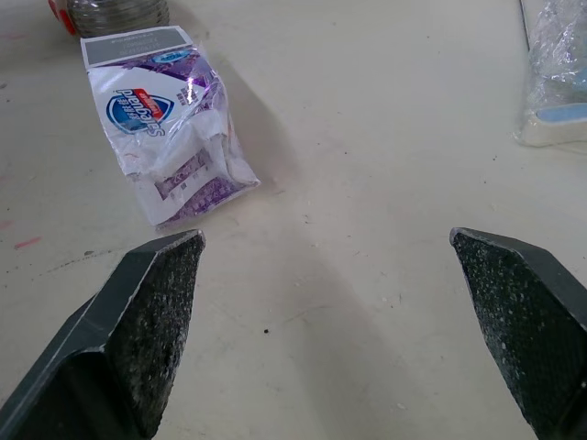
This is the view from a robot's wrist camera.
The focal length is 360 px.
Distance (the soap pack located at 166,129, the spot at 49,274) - 3.1 inches
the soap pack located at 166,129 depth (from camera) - 6.4 inches
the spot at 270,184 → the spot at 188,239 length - 3.7 inches
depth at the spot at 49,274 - 6.0 inches
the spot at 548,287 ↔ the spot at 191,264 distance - 3.1 inches
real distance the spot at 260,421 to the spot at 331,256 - 2.7 inches
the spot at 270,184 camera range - 7.2 inches
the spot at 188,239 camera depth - 3.7 inches
